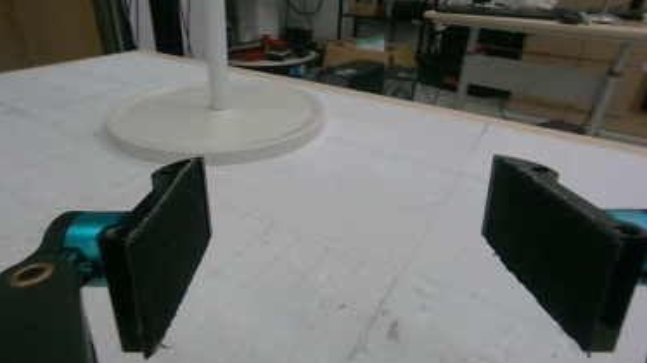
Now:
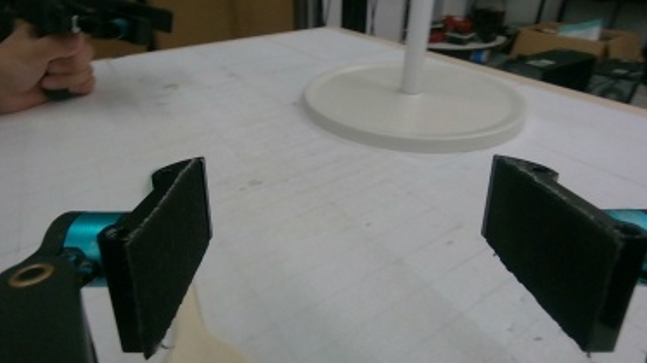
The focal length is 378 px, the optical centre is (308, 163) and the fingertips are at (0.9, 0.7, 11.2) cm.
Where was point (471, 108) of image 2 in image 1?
[277, 115]
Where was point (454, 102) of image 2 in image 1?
[262, 112]
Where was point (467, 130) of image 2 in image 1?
[275, 136]
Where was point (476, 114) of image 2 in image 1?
[282, 121]
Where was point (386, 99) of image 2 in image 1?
[197, 117]
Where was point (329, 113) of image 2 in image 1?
[136, 138]
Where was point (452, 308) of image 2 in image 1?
[269, 304]
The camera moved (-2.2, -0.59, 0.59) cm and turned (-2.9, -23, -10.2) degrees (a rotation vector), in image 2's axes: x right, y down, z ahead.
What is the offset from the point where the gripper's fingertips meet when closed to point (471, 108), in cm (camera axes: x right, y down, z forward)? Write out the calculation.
Same point in image 1: (277, 115)
Lens distortion: small
Without the rotation = (277, 115) rotated by (2.9, 23, 10.2) degrees = (444, 101)
Disparity in x = 444 - 471 = -27 px
Pixels from centre = 444 - 308 = 136 px
Depth = (focal length × move right - pixels from centre × move ahead) / disparity = (378 × (-2.2) - 136 × 0.59) / (-27) = (-831.6 - 80.24) / (-27) = -911.84 / (-27) = 33.8 cm
Right of the camera = (x - centre x) × depth / focal length = (471 - 308) × 33.8 / 378 = 14.6 cm
Down from the camera = (y - centre y) × depth / focal length = (108 - 163) × 33.8 / 378 = -4.9 cm
Offset = (right, down, depth) - fingertips = (14.6, -4.9, 33.8) - (0.9, 0.7, 11.2) = (13.7, -5.6, 22.6) cm
Would closing now pinch that exact spot? no
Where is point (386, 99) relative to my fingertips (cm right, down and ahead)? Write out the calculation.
Same point in image 1: (197, 117)
Lens distortion: small
Without the rotation = (197, 117) rotated by (2.9, 23, 10.2) degrees = (362, 94)
Disparity in x = 362 - 386 = -24 px
Pixels from centre = 362 - 308 = 54 px
Depth = (focal length × move right - pixels from centre × move ahead) / disparity = (378 × (-2.2) - 54 × 0.59) / (-24) = (-831.6 - 31.86) / (-24) = -863.46 / (-24) = 36.0 cm
Right of the camera = (x - centre x) × depth / focal length = (386 - 308) × 36.0 / 378 = 7.4 cm
Down from the camera = (y - centre y) × depth / focal length = (99 - 163) × 36.0 / 378 = -6.1 cm
Offset = (right, down, depth) - fingertips = (7.4, -6.1, 36.0) - (0.9, 0.7, 11.2) = (6.5, -6.8, 24.8) cm
Would closing now pinch that exact spot? no
